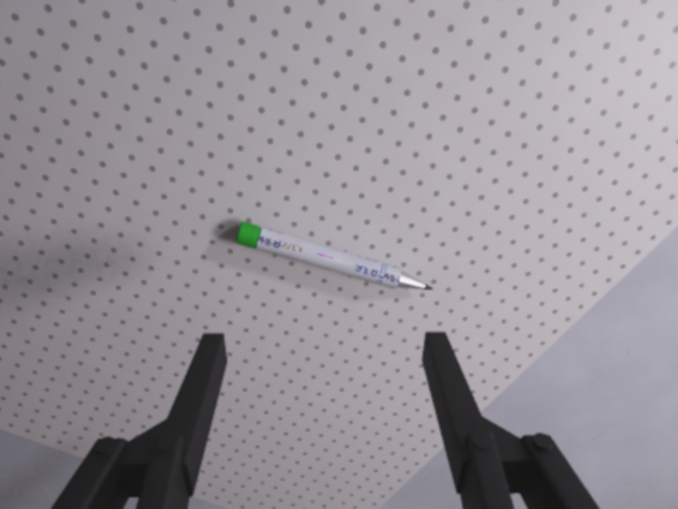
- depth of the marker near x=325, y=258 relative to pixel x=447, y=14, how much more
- 4cm
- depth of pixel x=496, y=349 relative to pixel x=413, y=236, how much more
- 4cm
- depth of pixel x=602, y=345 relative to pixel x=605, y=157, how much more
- 6cm
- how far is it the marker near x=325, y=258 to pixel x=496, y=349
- 13cm
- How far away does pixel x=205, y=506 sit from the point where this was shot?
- 37cm
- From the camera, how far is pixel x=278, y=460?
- 34cm
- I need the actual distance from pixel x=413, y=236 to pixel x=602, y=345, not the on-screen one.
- 15cm
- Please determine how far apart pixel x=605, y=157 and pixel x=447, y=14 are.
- 11cm
